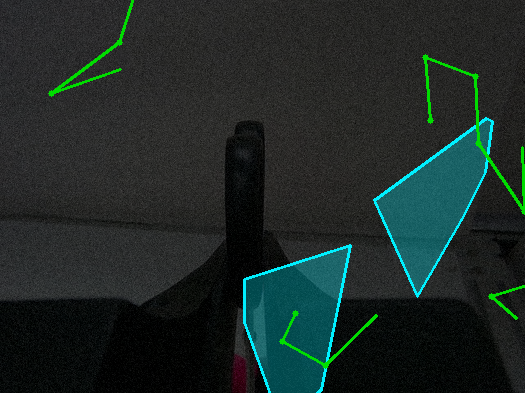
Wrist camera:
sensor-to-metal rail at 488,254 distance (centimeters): 42.4
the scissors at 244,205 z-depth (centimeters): 9.4
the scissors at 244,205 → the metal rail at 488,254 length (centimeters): 45.4
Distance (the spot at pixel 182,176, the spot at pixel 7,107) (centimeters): 31.1
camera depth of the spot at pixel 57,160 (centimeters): 56.1
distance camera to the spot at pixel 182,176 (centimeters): 50.9
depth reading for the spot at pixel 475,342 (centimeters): 3.2
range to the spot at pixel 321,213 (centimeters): 48.2
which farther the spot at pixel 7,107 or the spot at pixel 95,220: spot at pixel 95,220
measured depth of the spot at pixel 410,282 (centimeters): 39.2
